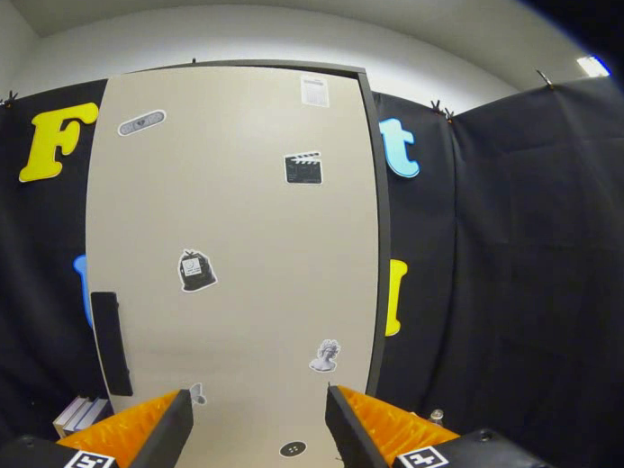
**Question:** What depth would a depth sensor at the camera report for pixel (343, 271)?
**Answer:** Approx. 36.1 centimetres.

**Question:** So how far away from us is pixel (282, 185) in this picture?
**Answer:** Approx. 34.3 centimetres.

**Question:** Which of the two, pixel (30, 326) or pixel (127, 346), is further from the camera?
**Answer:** Pixel (30, 326).

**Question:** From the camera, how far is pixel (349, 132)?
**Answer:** Approx. 38.3 centimetres.

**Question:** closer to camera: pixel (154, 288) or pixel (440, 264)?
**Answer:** Pixel (154, 288).

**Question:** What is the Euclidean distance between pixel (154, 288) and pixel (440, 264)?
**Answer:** Approx. 120.6 centimetres.

